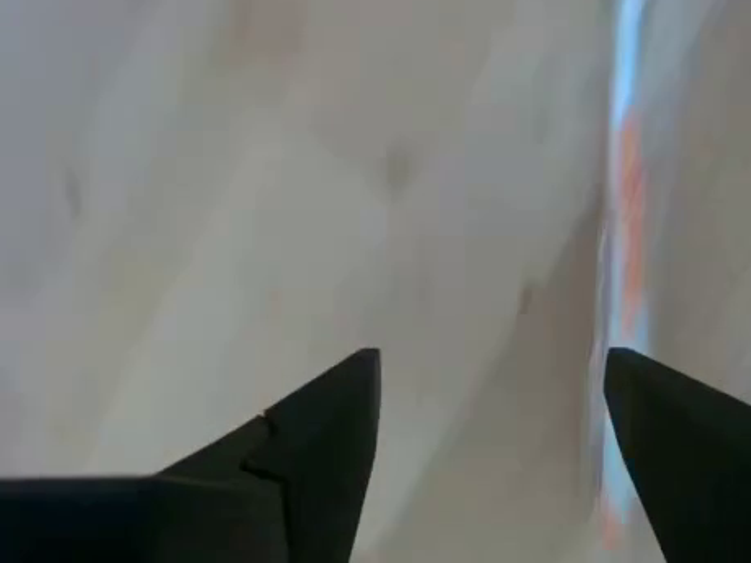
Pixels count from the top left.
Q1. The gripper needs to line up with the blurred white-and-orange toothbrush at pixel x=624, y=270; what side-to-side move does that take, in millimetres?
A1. That's 39 mm right.

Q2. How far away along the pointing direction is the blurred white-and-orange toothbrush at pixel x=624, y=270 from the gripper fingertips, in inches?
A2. Estimated 1.6 in.

